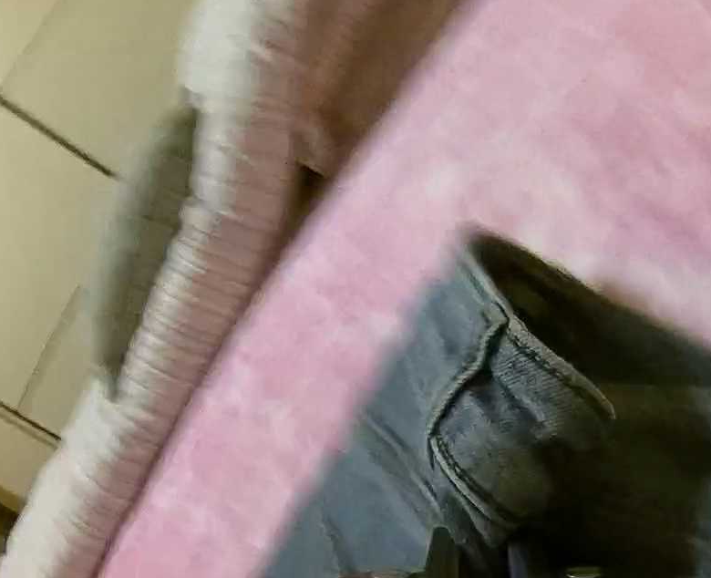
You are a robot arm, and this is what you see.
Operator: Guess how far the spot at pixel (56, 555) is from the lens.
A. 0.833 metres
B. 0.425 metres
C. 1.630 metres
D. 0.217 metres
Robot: A
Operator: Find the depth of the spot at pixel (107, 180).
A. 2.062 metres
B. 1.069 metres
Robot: A
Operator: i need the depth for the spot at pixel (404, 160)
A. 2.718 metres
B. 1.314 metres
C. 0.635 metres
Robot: C
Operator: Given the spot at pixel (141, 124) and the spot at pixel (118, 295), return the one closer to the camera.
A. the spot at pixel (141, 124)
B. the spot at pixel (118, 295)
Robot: B
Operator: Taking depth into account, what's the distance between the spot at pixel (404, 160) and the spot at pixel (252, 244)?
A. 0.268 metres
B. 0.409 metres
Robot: A
